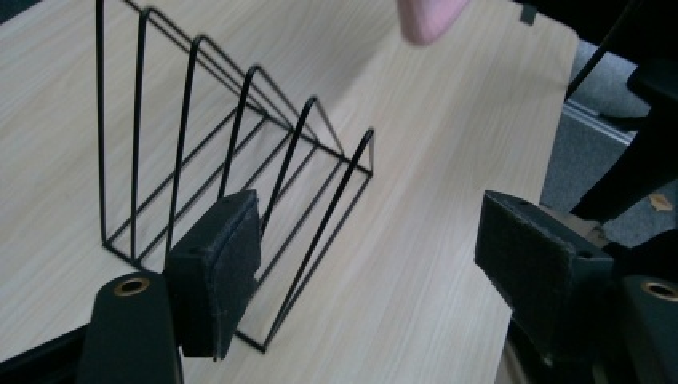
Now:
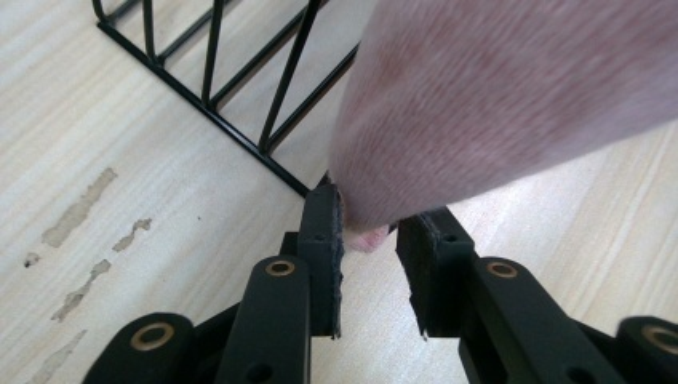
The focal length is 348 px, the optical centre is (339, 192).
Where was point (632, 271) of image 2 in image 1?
[427, 338]
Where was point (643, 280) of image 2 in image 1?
[434, 343]
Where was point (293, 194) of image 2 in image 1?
hidden
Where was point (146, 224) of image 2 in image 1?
hidden
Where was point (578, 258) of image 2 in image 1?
[393, 336]
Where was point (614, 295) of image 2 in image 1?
[418, 355]
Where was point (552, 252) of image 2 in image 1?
[377, 335]
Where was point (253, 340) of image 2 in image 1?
on the gripper
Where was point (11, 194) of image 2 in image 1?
hidden
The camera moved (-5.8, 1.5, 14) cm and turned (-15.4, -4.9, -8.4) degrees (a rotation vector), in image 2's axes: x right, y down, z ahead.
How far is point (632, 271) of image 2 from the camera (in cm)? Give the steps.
Match in image 1: (427, 338)
Lens distortion: small
Without the rotation = (427, 338) rotated by (15.4, 4.9, 8.4) degrees = (437, 252)
Shift in x = 437 − 632 = -195 px
Pixels from centre = 437 − 339 = 98 px
Depth = (focal length × move right − pixels from centre × move ahead) ÷ shift = (348 × (-5.8) − 98 × 14) ÷ (-195) = (-2018.4 − 1372) ÷ (-195) = -3390.4 ÷ (-195) = 17.4 cm
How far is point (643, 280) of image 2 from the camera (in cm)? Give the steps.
Match in image 1: (434, 343)
Lens distortion: small
Without the rotation = (434, 343) rotated by (15.4, 4.9, 8.4) degrees = (442, 257)
Shift in x = 442 − 643 = -201 px
Pixels from centre = 442 − 339 = 103 px
Depth = (focal length × move right − pixels from centre × move ahead) ÷ shift = (348 × (-5.8) − 103 × 14) ÷ (-201) = (-2018.4 − 1442) ÷ (-201) = -3460.4 ÷ (-201) = 17.2 cm
